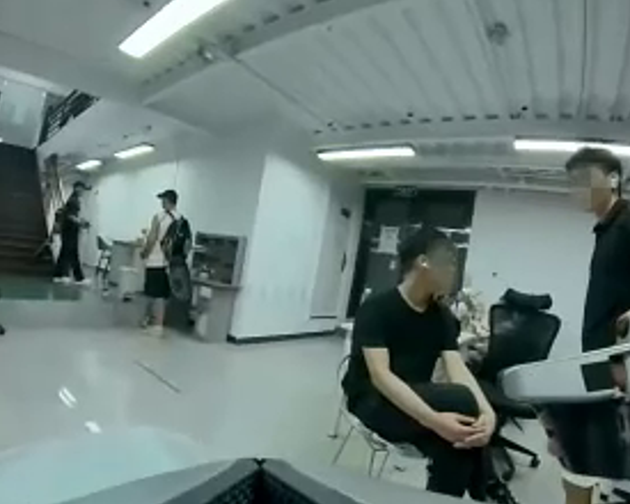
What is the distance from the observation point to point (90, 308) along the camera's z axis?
3456 mm

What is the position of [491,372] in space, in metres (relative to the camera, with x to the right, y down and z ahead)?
(1.335, 0.864, 2.383)

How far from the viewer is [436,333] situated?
134.4 cm

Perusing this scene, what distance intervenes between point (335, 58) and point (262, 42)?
691 mm

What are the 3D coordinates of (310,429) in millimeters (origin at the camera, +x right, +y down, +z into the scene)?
(-8, 1202, 2160)

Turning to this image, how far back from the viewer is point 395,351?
130.8cm

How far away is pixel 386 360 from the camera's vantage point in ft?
4.131

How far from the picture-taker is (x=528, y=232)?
464.6 cm

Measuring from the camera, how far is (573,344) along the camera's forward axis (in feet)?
13.382

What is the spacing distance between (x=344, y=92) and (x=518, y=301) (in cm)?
250.3

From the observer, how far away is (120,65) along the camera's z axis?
3.055 m

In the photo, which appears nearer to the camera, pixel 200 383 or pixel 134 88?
pixel 200 383

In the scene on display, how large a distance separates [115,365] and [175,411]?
2.922 ft

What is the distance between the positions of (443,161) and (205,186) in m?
3.131

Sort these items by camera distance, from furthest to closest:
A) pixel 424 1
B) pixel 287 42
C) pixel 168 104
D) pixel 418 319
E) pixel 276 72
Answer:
pixel 168 104 → pixel 276 72 → pixel 287 42 → pixel 424 1 → pixel 418 319

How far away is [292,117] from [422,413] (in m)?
3.757

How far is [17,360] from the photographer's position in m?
1.982

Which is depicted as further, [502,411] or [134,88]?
[134,88]

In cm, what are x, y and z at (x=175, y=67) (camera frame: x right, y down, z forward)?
(-135.3, -190.6, 313.3)

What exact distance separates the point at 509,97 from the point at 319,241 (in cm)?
305.7

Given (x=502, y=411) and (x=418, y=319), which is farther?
(x=502, y=411)

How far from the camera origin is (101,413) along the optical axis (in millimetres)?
1678

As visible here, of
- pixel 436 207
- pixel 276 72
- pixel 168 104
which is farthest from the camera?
pixel 436 207
